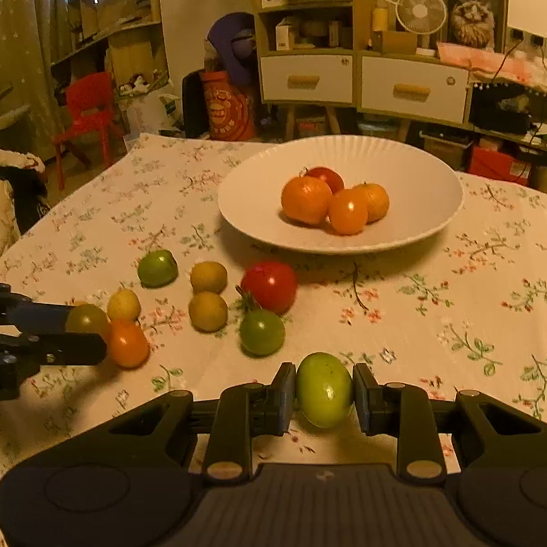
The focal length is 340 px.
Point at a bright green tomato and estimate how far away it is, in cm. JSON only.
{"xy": [324, 390], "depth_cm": 13.2}
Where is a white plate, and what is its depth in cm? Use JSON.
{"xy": [254, 202], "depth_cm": 28.9}
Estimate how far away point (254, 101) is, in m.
1.31
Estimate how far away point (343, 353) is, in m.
0.20
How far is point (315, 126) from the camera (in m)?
1.24
